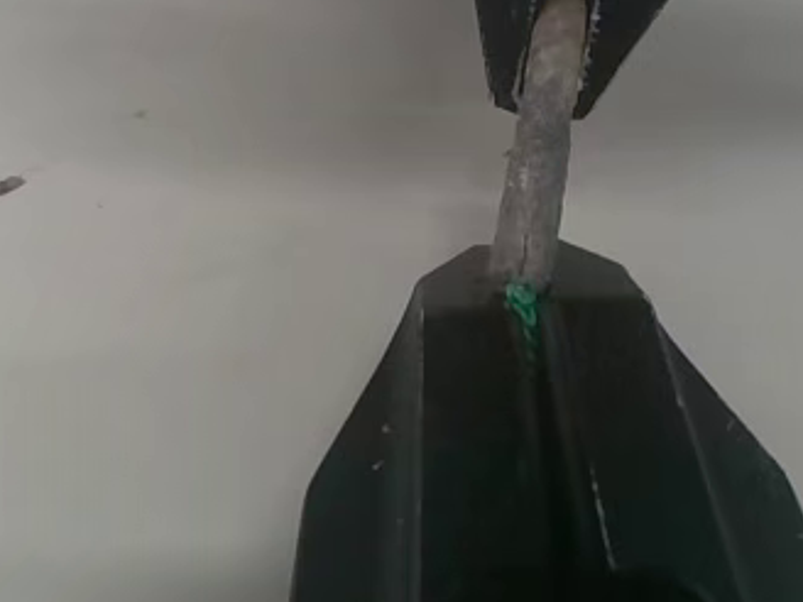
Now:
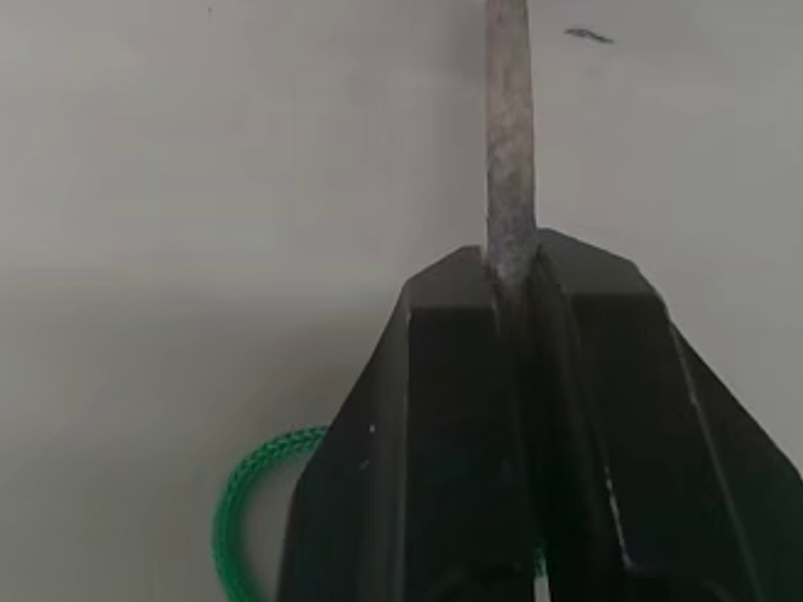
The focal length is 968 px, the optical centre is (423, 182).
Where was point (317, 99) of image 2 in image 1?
[238, 280]
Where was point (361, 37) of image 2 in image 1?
[278, 203]
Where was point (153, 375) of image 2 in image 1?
out of view
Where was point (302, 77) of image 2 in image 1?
[217, 258]
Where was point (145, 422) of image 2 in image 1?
out of view
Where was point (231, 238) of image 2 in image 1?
[157, 464]
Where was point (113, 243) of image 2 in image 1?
[10, 500]
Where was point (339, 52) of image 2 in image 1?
[255, 224]
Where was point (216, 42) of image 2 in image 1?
[111, 239]
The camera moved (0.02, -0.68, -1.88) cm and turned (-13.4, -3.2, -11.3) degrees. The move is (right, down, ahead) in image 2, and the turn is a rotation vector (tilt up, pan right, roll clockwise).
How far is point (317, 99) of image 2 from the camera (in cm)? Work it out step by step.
Match in image 1: (238, 280)
Lens distortion: small
Without the rotation = (238, 280) rotated by (13.4, 3.2, 11.3) degrees = (299, 21)
Shift in y = 21 - 99 = -78 px
Pixels from centre = 21 - 182 = -161 px
Depth = (focal length * move down - pixels from centre * move ahead) / shift = (968 * (-0.68) - (-161) * (-1.88)) / (-78) = (-658.24 - 302.68) / (-78) = -960.92 / (-78) = 12.3 cm
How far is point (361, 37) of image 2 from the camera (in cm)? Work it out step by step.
Match in image 1: (278, 203)
Lens distortion: small
Without the rotation = (278, 203) rotated by (13.4, 3.2, 11.3) degrees = (351, -49)
Shift in y = -49 - 37 = -86 px
Pixels from centre = -49 - 182 = -231 px
Depth = (focal length * move down - pixels from centre * move ahead) / shift = (968 * (-0.68) - (-231) * (-1.88)) / (-86) = (-658.24 - 434.28) / (-86) = -1092.52 / (-86) = 12.7 cm
